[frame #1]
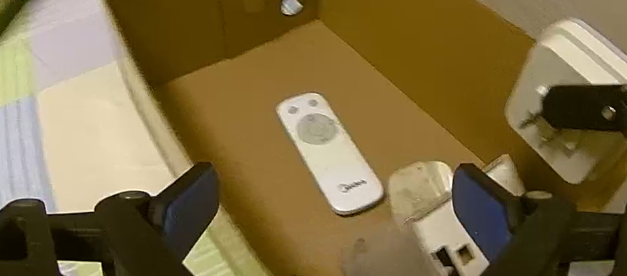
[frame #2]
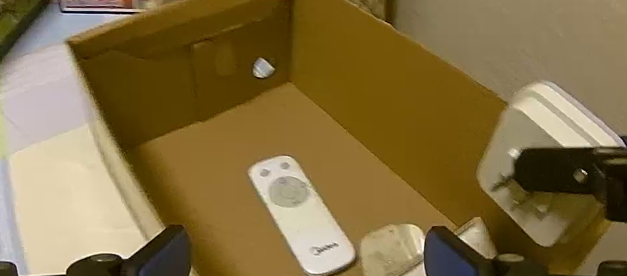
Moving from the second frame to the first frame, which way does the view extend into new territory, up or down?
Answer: down
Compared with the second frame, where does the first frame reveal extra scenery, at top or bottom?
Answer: bottom
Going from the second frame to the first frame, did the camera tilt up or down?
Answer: down
